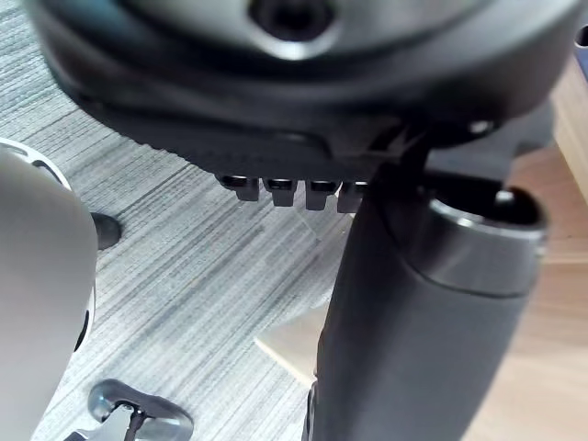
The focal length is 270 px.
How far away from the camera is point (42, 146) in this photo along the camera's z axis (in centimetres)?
45.3

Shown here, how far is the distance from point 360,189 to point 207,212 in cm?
50.7

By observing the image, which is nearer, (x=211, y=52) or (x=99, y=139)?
(x=211, y=52)

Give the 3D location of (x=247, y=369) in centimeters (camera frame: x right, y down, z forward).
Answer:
(-12.3, 28.7, 57.9)

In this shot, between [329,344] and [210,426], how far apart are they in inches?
24.49

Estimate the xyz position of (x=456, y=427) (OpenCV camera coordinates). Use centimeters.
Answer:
(3.4, 4.4, 6.1)

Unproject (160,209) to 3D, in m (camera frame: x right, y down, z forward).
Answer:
(-0.276, -0.048, 0.522)

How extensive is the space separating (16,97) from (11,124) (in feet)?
0.154

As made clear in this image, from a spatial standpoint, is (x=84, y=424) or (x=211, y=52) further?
(x=84, y=424)

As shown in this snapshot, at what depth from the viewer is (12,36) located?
1.438 ft

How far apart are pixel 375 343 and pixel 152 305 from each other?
0.553 meters

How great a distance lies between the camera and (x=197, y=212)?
548 millimetres

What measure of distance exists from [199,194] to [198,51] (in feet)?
1.804

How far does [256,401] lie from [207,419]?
0.101 metres

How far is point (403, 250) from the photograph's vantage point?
0.166ft

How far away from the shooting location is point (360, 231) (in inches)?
2.38

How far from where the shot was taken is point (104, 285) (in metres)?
0.481

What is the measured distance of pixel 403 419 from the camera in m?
0.062

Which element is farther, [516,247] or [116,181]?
[116,181]

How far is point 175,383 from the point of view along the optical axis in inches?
20.51

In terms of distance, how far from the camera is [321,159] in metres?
0.061
